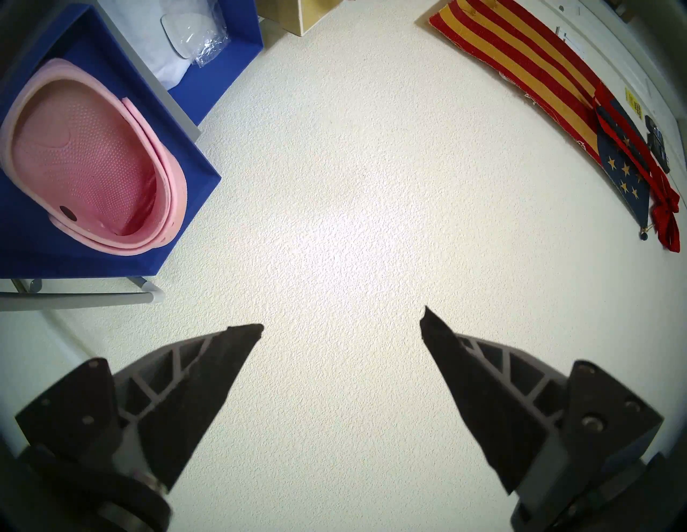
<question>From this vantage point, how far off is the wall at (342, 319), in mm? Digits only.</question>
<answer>377</answer>
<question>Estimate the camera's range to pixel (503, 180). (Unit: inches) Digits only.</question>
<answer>17.1</answer>
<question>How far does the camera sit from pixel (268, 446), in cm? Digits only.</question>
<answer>34.6</answer>
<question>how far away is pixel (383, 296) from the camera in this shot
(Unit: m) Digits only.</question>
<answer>0.387</answer>
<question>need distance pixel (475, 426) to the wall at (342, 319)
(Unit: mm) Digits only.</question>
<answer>309</answer>
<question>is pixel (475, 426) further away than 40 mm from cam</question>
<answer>yes</answer>
